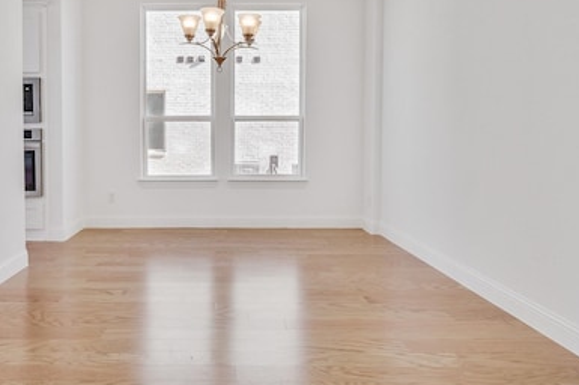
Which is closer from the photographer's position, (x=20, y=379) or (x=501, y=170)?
(x=20, y=379)

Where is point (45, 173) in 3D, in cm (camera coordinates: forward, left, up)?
(453, 231, 17)

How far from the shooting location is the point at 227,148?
18.4 feet

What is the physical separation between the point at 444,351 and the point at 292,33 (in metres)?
3.99

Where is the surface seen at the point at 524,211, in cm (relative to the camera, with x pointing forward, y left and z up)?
(300, -126, -9)

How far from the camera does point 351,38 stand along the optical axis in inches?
222

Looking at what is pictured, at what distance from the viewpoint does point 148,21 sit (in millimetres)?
5347

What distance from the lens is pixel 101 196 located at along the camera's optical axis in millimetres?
5440

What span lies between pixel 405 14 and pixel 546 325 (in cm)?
293

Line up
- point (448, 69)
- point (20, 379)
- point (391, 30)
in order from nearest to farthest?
1. point (20, 379)
2. point (448, 69)
3. point (391, 30)

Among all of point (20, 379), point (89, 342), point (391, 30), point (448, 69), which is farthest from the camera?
point (391, 30)

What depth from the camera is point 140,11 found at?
5.27 m

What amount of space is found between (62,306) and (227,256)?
5.37 ft

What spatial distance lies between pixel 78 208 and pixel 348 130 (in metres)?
3.07

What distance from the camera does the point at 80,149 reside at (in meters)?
5.19

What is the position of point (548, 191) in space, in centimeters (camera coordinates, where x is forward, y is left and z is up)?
(280, -129, 1)

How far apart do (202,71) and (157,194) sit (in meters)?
1.48

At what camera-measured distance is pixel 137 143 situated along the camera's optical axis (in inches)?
213

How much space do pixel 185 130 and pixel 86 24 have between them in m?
1.60

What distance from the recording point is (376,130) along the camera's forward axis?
546 centimetres

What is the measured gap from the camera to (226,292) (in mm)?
3318

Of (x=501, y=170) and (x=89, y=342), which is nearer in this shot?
(x=89, y=342)

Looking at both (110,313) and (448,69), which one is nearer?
(110,313)
